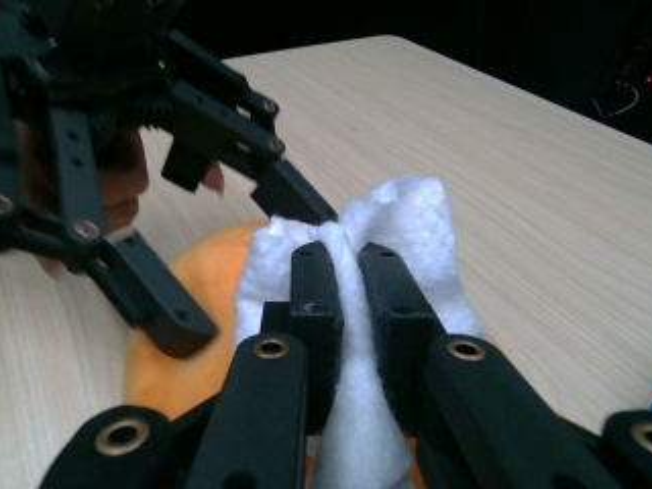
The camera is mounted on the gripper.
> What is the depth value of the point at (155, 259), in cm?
12.6
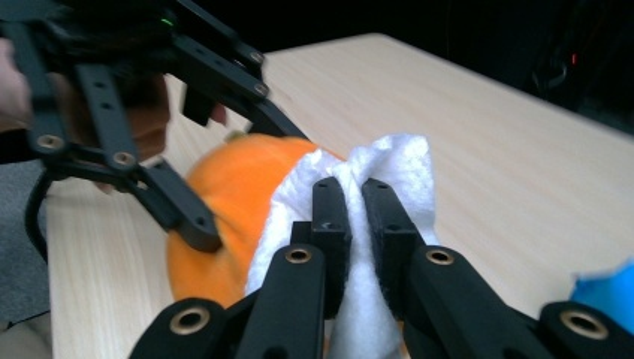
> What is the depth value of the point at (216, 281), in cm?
10.1
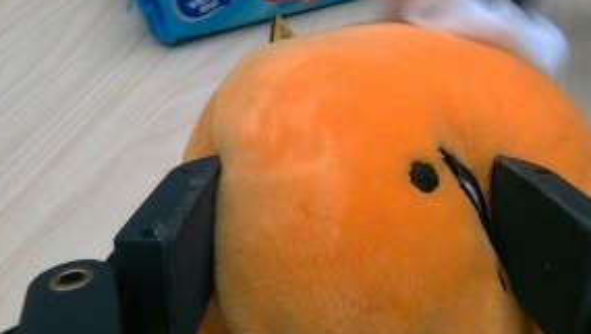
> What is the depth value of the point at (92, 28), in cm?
29.9
